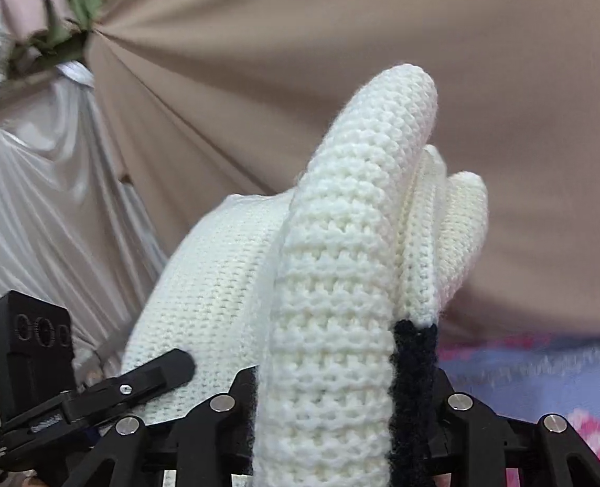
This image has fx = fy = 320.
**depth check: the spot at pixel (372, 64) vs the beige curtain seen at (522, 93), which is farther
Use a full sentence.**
Comparing how far the spot at pixel (372, 64) and the beige curtain seen at (522, 93) are from the camera, the farther is the spot at pixel (372, 64).

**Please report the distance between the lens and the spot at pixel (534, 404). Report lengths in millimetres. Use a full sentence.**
The depth at the spot at pixel (534, 404) is 407 mm.

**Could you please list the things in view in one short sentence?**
In view are a white knitted item with a dark trim, black gripper parts, a beige drape, a shiny silvery drape, and a blue and pink patterned fabric.

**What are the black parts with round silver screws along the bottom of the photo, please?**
Parts of the gripper

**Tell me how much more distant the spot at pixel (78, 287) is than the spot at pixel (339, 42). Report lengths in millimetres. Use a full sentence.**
The front-to-back separation from the spot at pixel (339, 42) back to the spot at pixel (78, 287) is 325 mm.

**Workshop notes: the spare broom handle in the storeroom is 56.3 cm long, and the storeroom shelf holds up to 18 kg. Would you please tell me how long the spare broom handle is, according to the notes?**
The spare broom handle is 56.3 cm long.

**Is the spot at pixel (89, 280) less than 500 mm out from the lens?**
No

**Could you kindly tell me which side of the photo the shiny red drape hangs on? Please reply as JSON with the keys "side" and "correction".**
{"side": "left", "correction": "The shiny drape is silvery grey, not red."}

